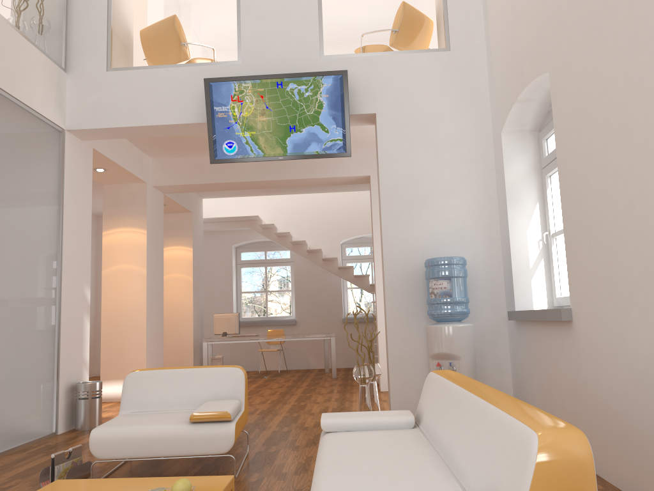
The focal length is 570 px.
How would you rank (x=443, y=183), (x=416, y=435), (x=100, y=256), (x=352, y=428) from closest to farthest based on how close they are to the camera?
(x=416, y=435), (x=352, y=428), (x=443, y=183), (x=100, y=256)

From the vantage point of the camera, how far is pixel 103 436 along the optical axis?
3.56m

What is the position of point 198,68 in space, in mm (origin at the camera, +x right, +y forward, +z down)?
(-1311, 5770, -1799)

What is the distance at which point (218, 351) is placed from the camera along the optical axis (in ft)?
38.6

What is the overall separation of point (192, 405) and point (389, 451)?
2008 mm

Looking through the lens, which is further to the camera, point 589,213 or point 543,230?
point 543,230

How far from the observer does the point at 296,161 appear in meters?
8.12

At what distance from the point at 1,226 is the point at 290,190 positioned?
6269 millimetres

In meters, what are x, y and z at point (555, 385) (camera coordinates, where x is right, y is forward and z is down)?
(1.64, 4.05, 1.00)

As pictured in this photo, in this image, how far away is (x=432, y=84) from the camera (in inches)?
221

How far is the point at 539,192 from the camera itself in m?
5.12

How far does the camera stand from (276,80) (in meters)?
5.44

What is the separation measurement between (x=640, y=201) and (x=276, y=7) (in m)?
4.30

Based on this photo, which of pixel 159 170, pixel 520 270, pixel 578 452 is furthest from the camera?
pixel 159 170

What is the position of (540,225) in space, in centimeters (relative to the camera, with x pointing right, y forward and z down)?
(192, 508, -18)

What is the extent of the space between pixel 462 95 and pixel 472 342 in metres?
2.42

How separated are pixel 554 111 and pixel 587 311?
1364 mm

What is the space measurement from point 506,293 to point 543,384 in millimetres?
1148

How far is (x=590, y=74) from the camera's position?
3.25m

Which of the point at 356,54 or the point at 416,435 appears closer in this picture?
the point at 416,435

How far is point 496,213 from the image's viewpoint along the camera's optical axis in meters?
5.42

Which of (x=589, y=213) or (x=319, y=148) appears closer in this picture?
(x=589, y=213)

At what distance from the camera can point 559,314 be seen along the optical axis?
372cm
